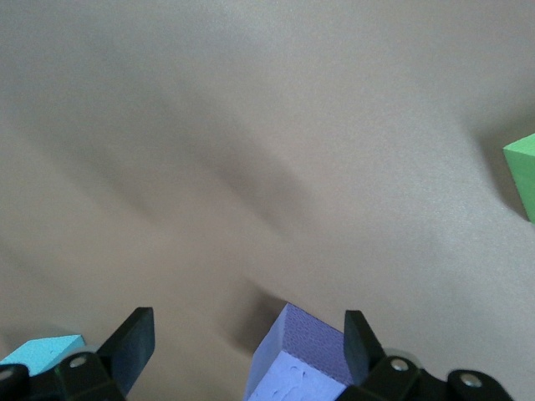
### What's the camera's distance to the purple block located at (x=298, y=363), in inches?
approximately 8.3 inches

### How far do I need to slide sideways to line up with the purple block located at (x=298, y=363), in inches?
1.1 inches to the right

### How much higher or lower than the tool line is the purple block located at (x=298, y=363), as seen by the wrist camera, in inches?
1.8 inches down

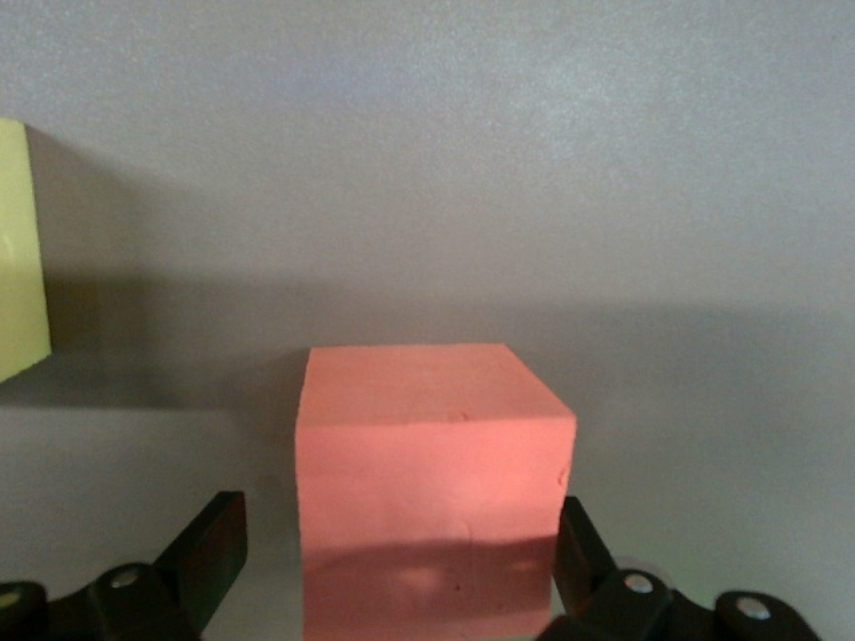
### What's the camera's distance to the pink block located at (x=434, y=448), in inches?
approximately 4.4 inches

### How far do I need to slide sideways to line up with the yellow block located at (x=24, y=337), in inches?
3.8 inches to the left

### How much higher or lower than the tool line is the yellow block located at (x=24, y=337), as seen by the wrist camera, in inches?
2.4 inches up

